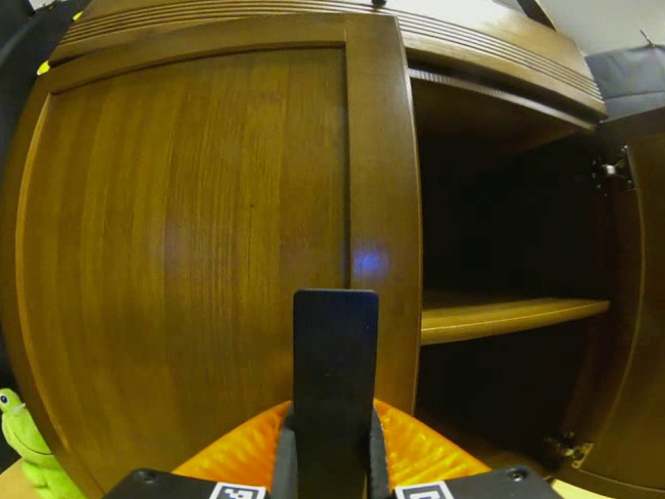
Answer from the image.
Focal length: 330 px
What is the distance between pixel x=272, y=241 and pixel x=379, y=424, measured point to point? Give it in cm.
10.4
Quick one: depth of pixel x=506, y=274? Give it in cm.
44.9
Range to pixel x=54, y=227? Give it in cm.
15.2
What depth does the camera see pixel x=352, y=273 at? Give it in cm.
15.1
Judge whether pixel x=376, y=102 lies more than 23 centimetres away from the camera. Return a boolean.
false
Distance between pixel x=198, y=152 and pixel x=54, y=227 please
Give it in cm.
11.5
